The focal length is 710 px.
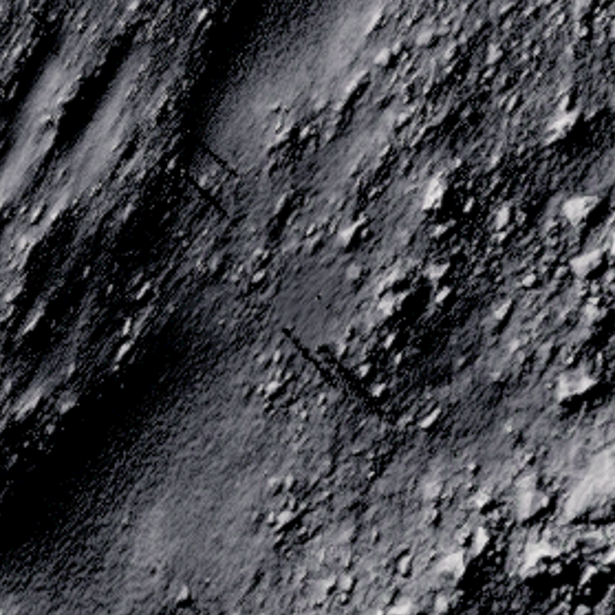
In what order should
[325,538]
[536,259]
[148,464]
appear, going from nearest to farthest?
[536,259]
[325,538]
[148,464]

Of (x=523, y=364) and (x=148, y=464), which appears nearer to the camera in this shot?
(x=523, y=364)

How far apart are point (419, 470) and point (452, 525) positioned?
0.51ft

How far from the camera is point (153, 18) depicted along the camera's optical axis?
3616mm

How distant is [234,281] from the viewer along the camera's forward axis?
2.25 meters

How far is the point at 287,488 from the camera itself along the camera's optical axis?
1.70 metres

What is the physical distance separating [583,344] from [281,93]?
1558 mm

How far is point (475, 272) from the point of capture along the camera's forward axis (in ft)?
5.04

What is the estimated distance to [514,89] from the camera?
1.69 m

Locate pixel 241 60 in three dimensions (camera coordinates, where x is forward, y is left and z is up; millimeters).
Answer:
(2811, 190, 844)

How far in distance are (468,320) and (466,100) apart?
616mm

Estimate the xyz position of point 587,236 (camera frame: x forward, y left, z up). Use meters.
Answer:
(1.35, -0.55, 0.14)

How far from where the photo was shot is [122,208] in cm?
305

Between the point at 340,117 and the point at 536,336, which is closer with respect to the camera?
the point at 536,336

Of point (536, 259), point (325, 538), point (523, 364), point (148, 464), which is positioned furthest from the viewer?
point (148, 464)

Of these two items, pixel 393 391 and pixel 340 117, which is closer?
pixel 393 391

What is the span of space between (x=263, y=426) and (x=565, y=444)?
0.88 m

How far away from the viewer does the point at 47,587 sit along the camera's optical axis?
2316 mm

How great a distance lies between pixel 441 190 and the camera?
5.67ft

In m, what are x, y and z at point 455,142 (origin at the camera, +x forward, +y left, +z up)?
(1.77, -0.37, 0.39)

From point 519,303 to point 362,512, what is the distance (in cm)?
56

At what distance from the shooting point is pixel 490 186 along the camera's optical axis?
1.61m

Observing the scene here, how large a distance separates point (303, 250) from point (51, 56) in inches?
118
